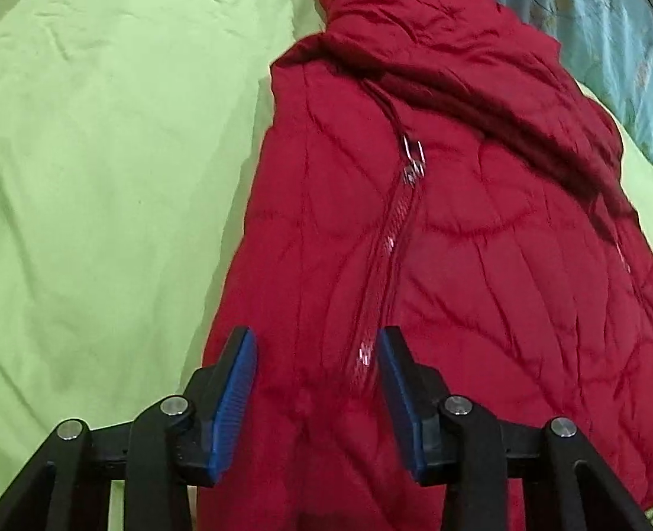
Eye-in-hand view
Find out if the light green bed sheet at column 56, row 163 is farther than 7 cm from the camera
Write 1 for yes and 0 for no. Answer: 1
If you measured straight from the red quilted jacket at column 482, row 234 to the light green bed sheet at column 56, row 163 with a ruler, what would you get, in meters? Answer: 0.251
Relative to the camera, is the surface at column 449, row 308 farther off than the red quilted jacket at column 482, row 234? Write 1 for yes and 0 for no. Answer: 0
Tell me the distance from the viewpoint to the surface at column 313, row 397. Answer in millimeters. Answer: 132
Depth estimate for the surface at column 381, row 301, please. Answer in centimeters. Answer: 16.3
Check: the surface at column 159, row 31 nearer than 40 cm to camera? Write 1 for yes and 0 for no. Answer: 1
